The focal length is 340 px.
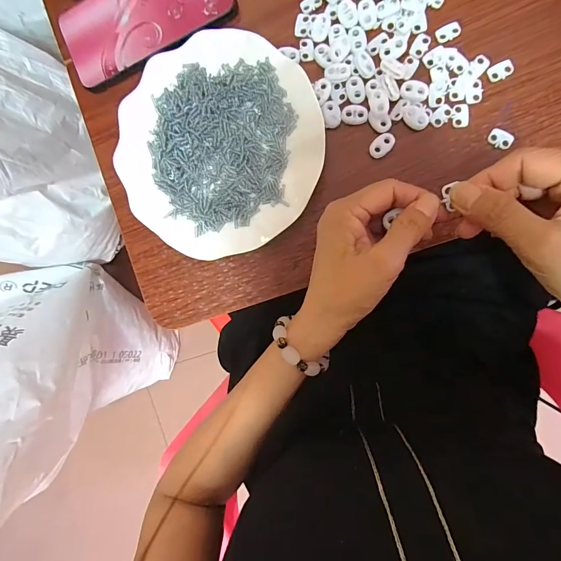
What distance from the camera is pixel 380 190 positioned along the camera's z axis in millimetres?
230

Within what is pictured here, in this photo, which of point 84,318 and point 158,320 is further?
point 84,318

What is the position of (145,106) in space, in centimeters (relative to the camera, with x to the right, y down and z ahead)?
(-12.3, -15.9, 31.3)

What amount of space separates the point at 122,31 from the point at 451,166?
32.5 cm

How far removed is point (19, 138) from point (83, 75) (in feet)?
0.882

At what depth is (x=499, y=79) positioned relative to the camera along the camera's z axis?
27.9 centimetres

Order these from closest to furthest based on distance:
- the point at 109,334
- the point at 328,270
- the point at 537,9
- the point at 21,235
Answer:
the point at 328,270 → the point at 537,9 → the point at 21,235 → the point at 109,334

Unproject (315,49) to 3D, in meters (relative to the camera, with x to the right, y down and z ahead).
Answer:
(0.031, -0.202, 0.298)

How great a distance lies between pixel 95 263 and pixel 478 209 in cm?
73.0

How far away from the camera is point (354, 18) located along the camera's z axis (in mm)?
288

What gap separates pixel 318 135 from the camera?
0.285 meters

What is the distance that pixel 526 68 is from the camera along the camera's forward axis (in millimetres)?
277

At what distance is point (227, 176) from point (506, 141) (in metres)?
0.239

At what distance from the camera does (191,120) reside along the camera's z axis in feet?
1.012

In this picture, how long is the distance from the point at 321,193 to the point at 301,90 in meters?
0.086

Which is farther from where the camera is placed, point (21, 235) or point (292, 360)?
point (21, 235)

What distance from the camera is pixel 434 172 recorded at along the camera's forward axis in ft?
0.962

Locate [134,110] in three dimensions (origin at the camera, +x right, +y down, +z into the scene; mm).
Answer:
(-133, -155, 312)

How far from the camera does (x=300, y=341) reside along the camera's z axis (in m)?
0.241

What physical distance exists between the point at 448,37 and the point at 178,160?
0.828ft

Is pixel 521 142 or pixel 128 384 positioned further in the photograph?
pixel 128 384

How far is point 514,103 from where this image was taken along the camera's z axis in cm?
28.1

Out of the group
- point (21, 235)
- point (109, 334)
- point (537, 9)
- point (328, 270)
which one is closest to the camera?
point (328, 270)
